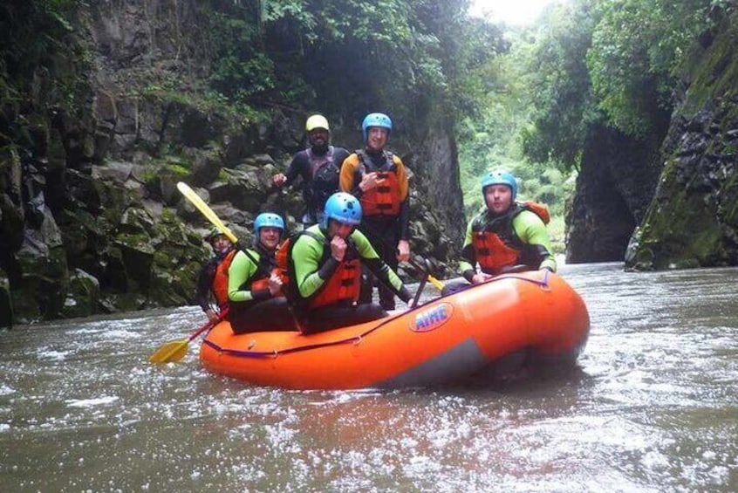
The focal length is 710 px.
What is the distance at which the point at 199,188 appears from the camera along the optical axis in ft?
45.5

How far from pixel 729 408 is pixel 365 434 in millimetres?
1448

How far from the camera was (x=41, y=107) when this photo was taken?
32.4ft

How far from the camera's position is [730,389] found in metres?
3.15

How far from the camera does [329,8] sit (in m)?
16.8

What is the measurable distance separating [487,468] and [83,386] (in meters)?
3.06

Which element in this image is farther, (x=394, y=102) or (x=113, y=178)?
(x=394, y=102)

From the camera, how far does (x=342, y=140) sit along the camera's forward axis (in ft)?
59.0

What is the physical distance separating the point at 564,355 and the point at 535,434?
121cm

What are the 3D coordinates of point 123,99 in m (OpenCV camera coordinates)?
(-4.87, -2.93, 14.19)

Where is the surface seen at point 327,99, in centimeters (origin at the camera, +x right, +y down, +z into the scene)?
(-105, -370, 1805)

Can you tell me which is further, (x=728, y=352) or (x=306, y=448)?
(x=728, y=352)

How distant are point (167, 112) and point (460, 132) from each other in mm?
11618

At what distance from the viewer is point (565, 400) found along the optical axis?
3.24 metres

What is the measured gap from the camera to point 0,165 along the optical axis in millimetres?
8234

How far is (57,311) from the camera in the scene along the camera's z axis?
9359 mm

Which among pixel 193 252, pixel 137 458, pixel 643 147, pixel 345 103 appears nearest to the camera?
pixel 137 458

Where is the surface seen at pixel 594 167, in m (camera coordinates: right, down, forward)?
(8.39, -2.95, 26.59)

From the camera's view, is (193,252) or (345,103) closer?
(193,252)

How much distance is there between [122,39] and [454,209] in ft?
38.8

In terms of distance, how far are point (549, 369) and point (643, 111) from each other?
1871cm

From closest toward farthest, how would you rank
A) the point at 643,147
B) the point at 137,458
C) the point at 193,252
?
the point at 137,458, the point at 193,252, the point at 643,147

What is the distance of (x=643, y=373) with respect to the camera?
367cm
